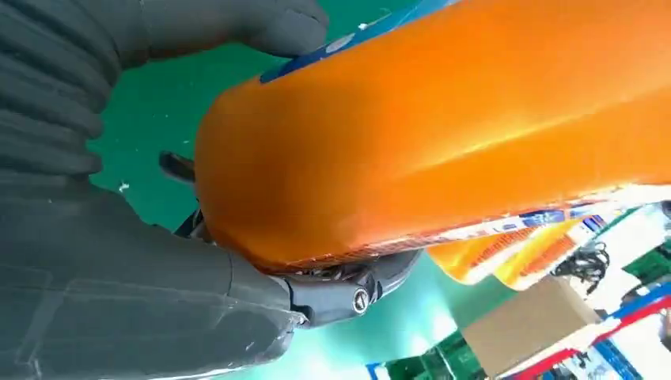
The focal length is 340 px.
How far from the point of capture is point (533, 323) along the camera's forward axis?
63.9 cm

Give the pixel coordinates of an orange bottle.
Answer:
[443, 127]

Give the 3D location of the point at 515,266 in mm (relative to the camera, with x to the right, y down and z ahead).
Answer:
(179, 74, 339)

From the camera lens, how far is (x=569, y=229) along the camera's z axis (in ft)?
1.05

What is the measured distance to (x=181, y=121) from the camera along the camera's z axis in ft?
0.58

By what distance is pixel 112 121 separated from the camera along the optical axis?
0.535 ft

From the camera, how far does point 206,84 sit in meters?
0.17

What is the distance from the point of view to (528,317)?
25.46 inches

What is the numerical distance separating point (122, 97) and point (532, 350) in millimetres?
744

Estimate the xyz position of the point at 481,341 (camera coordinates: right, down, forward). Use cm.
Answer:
(29.5, 30.4, 69.0)

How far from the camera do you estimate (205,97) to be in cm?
17.1

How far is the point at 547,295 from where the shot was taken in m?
0.64
